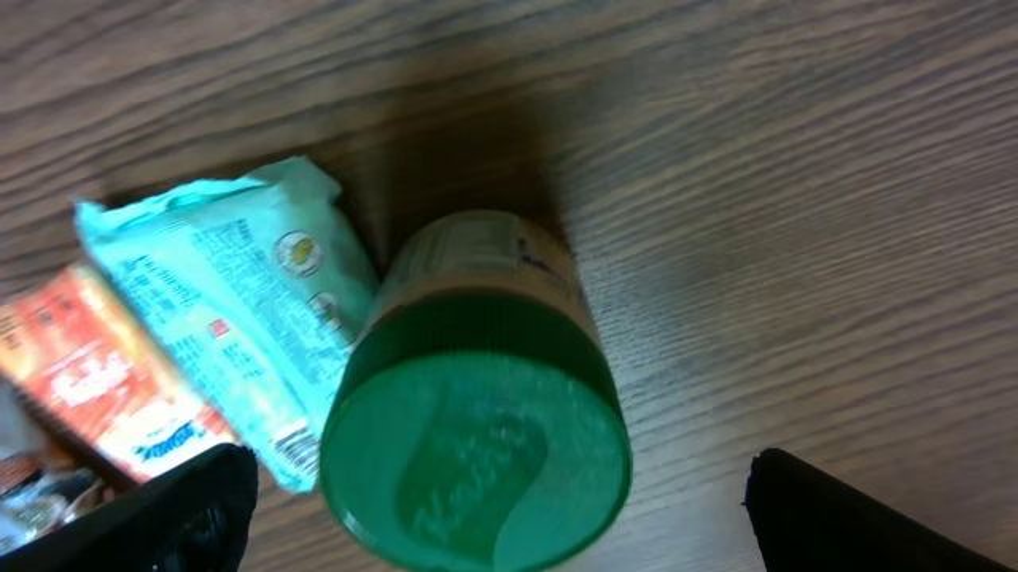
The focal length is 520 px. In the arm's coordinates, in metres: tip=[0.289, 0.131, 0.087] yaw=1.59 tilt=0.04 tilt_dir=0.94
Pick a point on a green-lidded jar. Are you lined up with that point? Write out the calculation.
Green-lidded jar: at (474, 458)
Going straight down, the gripper lands at: (502, 439)
Offset right in the picture ~ -0.006 m
Offset up in the picture ~ -0.005 m
Picture right, in the arm's axes = (cos(yaw), sin(yaw)) = (cos(1.59), sin(1.59)) = (-0.019, 1.000)
Picture up, in the arm's axes = (-sin(yaw), cos(yaw)) = (-1.000, -0.019)
Move = offset right * picture right + offset up * picture up = -0.006 * (-0.019, 1.000) + (-0.005) * (-1.000, -0.019) = (0.005, -0.006) m
New position = tip + move = (0.289, 0.131) + (0.005, -0.006) = (0.294, 0.125) m
Distance to move = sqrt(0.005**2 + (-0.006)**2) = 0.008 m
Lined up (within 0.02 m)? 0.008 < 0.02, so yes
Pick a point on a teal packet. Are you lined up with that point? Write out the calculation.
Teal packet: at (220, 299)
Going straight down, the gripper lands at: (502, 439)
Offset right in the picture ~ -0.082 m
Offset up in the picture ~ 0.003 m
Picture right, in the arm's axes = (cos(yaw), sin(yaw)) = (cos(1.59), sin(1.59)) = (-0.019, 1.000)
Picture up, in the arm's axes = (-sin(yaw), cos(yaw)) = (-1.000, -0.019)
Move = offset right * picture right + offset up * picture up = -0.082 * (-0.019, 1.000) + 0.003 * (-1.000, -0.019) = (-0.001, -0.082) m
New position = tip + move = (0.289, 0.131) + (-0.001, -0.082) = (0.288, 0.049) m
Distance to move = sqrt((-0.001)**2 + (-0.082)**2) = 0.082 m
Lined up (within 0.02 m)? 0.082 >= 0.02, so no
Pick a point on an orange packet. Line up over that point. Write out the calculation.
Orange packet: at (77, 378)
Going straight down, the gripper lands at: (502, 439)
Offset right in the picture ~ -0.136 m
Offset up in the picture ~ -0.026 m (measured parallel to the ground, though from here the point appears above the landing spot)
Picture right, in the arm's axes = (cos(yaw), sin(yaw)) = (cos(1.59), sin(1.59)) = (-0.019, 1.000)
Picture up, in the arm's axes = (-sin(yaw), cos(yaw)) = (-1.000, -0.019)
Move = offset right * picture right + offset up * picture up = -0.136 * (-0.019, 1.000) + (-0.026) * (-1.000, -0.019) = (0.029, -0.136) m
New position = tip + move = (0.289, 0.131) + (0.029, -0.136) = (0.318, -0.005) m
Distance to move = sqrt(0.029**2 + (-0.136)**2) = 0.139 m
Already lined up (within 0.02 m)? 0.139 >= 0.02, so no
